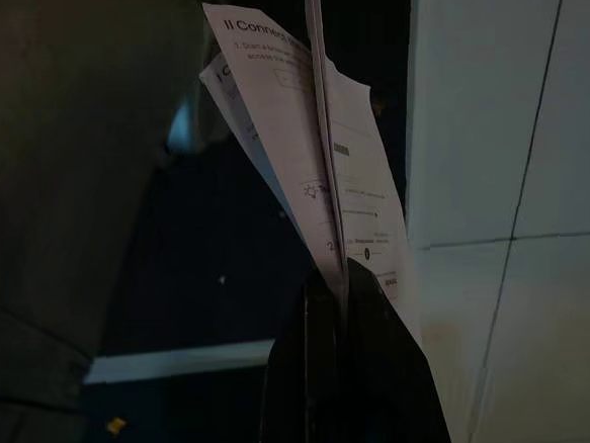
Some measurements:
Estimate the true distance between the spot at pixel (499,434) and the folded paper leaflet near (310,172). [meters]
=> Straight line: 0.939 m.
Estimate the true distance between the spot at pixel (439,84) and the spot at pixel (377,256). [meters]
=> Straight line: 0.496 m.
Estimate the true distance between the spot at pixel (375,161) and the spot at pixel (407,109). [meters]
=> Straight line: 0.437 m.
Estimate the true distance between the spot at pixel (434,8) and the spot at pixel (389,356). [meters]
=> Straight line: 0.563 m.
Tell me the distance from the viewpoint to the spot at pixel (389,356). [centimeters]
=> It's about 7.0 cm away.
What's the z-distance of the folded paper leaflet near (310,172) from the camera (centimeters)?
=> Its depth is about 9.7 cm.
